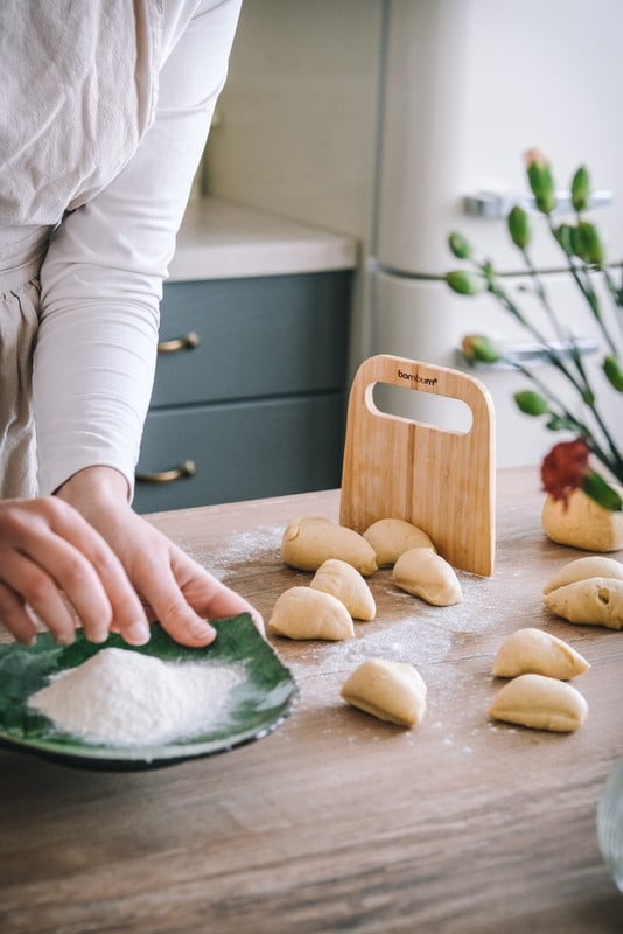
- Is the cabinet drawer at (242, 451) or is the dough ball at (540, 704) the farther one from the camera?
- It's the cabinet drawer.
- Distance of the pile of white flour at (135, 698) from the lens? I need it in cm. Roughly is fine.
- 153 cm.
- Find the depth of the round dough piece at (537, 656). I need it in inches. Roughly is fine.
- It's 67 in away.
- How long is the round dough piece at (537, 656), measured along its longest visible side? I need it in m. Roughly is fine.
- It's 0.08 m long.
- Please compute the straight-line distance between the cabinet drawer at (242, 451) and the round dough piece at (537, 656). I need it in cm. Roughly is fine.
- 149 cm
